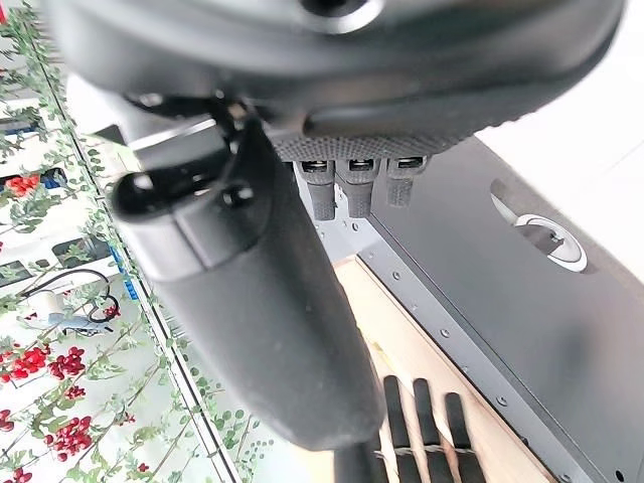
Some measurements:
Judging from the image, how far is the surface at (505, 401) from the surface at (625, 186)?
0.414m

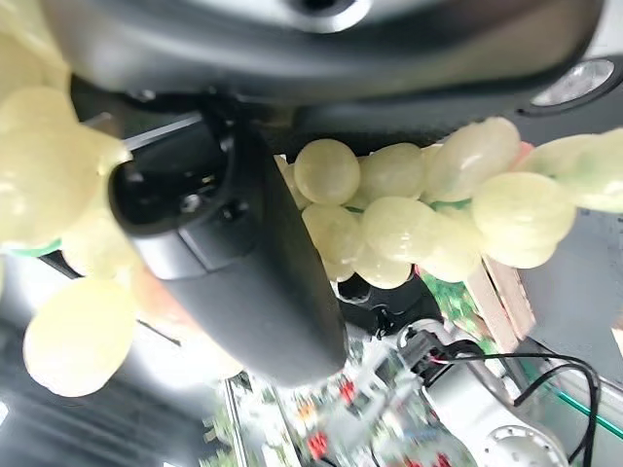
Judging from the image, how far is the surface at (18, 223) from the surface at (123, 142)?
0.042m

